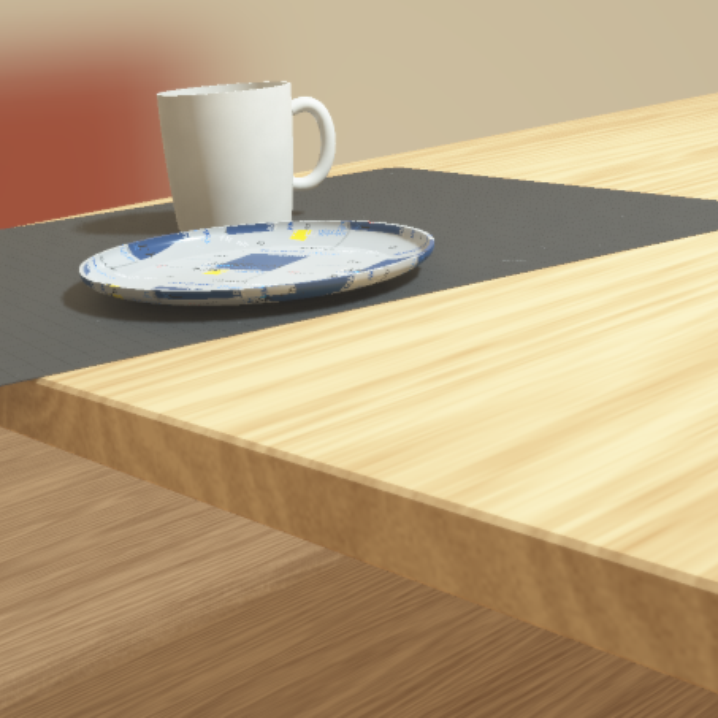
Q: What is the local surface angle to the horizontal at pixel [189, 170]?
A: 86 deg.
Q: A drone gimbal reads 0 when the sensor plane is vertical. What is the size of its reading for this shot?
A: 15 deg.
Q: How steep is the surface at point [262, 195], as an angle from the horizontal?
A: 84 deg.
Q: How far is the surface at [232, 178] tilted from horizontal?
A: 85 deg.
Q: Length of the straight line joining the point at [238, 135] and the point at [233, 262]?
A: 13.0 cm.
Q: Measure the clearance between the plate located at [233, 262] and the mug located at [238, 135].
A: 6.0 cm.
